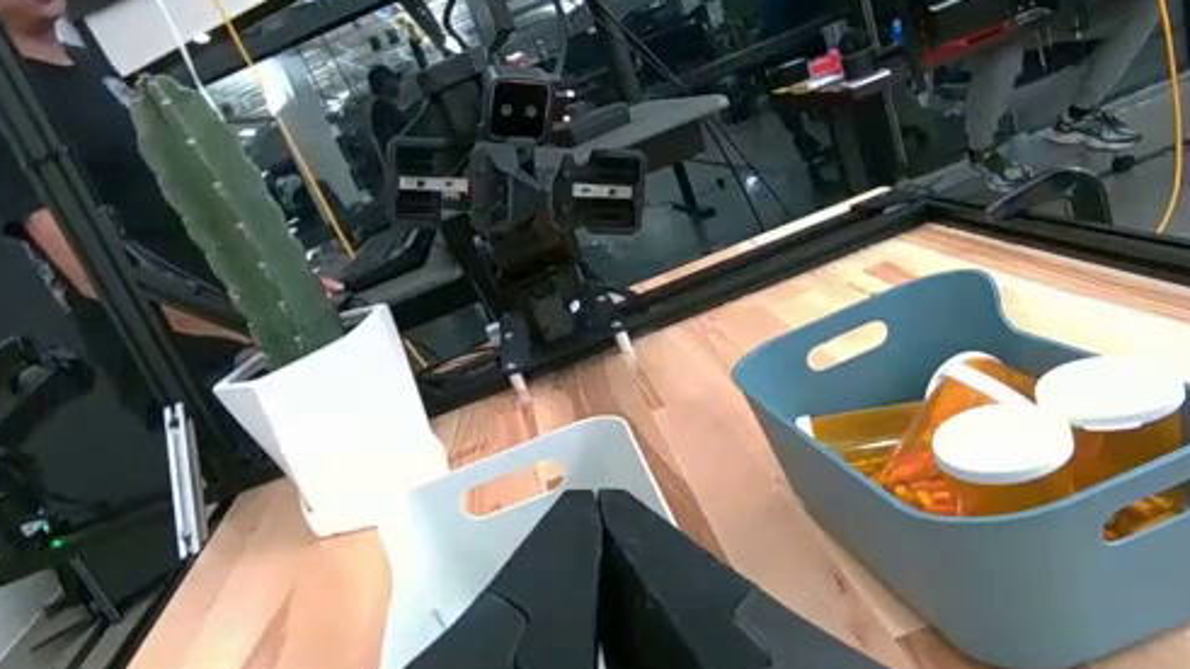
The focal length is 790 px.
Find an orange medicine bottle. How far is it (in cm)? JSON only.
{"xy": [975, 381], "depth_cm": 34.1}
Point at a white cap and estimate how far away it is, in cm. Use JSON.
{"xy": [1007, 442], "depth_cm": 28.8}
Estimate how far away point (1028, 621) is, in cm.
25.8
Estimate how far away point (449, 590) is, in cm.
42.4
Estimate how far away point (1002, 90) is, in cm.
292.0
